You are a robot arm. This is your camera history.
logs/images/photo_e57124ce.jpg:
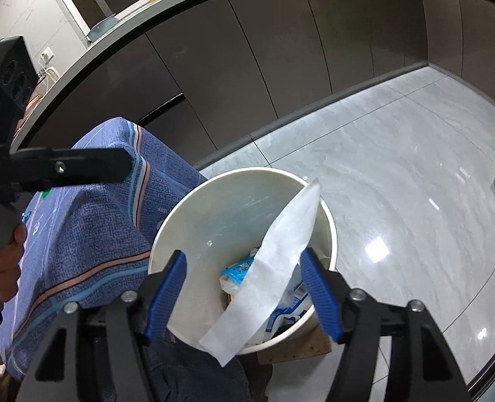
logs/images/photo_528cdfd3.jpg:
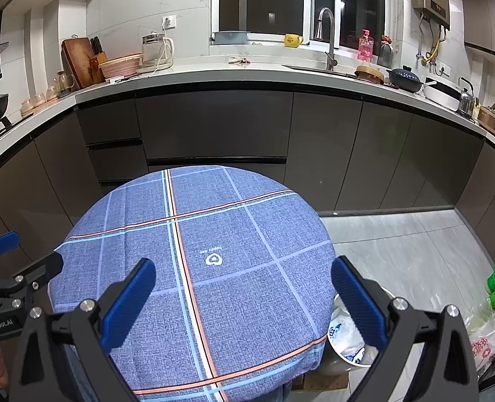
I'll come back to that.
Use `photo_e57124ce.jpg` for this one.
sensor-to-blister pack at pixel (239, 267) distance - 311 millimetres
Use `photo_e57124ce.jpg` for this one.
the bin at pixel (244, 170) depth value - 243 millimetres
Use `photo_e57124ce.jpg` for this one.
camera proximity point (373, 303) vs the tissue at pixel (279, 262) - point (373, 303)
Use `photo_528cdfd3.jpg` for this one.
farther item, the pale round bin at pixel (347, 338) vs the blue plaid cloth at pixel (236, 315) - the pale round bin
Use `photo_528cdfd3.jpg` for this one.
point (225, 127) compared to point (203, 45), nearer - point (225, 127)
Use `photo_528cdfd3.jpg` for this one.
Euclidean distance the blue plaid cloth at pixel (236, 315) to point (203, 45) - 1420 millimetres
